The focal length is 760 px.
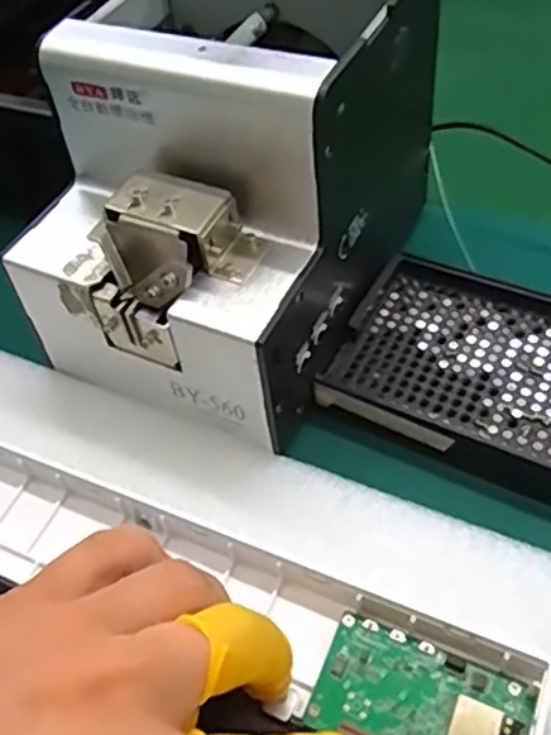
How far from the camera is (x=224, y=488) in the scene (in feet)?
1.05

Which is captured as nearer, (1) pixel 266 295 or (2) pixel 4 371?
(1) pixel 266 295

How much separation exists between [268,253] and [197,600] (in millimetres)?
135

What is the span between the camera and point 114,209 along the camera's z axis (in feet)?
0.95

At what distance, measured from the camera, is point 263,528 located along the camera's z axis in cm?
30.5

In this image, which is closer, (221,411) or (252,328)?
(252,328)

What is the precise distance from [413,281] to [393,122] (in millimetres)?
80

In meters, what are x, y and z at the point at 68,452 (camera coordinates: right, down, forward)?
(-0.092, 0.038, 0.337)

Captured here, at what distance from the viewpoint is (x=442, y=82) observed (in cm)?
78.8

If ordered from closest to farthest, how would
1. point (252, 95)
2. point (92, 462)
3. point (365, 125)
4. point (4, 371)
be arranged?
1. point (252, 95)
2. point (365, 125)
3. point (92, 462)
4. point (4, 371)

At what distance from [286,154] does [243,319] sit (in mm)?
62

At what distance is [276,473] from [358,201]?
0.12 meters

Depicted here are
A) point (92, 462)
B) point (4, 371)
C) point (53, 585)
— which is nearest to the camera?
point (53, 585)

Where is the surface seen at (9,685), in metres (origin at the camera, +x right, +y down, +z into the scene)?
(-0.069, 0.082, 0.199)

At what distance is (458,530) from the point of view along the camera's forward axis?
0.29 m

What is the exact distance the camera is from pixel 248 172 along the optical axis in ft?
0.96

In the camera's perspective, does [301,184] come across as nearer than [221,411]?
Yes

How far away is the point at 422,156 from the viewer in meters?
0.39

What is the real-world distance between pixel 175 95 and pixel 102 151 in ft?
0.18

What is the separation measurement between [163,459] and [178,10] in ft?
0.69

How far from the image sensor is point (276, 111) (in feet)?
0.85

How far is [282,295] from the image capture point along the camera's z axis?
28.3 cm

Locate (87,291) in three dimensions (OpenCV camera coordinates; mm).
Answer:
(-75, -30, 301)
